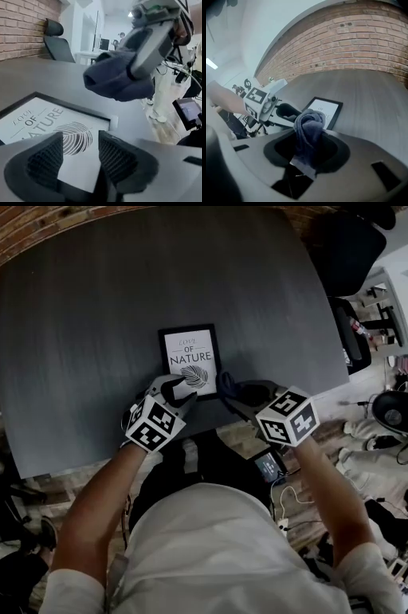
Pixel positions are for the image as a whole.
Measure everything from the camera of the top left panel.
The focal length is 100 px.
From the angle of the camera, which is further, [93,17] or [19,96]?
[93,17]

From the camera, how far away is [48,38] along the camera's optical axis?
74.0 cm

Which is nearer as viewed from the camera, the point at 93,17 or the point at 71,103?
the point at 71,103

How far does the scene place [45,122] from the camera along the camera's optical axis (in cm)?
15.6

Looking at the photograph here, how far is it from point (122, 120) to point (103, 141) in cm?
12.1

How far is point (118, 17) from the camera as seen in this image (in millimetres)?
4013

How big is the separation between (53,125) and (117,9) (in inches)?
224.68

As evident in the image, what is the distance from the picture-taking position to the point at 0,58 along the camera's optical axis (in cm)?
41.6

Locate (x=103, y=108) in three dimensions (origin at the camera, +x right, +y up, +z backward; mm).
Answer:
(5, -17, -240)

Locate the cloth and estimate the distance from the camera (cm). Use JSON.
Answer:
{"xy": [114, 80], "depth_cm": 12.1}

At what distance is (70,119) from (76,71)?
0.345 m

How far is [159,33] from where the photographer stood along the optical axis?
115 millimetres

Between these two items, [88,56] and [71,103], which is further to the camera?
[88,56]

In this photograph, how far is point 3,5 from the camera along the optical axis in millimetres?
260

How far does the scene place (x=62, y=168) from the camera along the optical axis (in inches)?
4.16

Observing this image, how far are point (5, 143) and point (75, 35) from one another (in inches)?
59.04

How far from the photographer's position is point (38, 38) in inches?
28.42

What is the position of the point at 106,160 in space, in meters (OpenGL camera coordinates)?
(0.007, -0.057, -0.093)
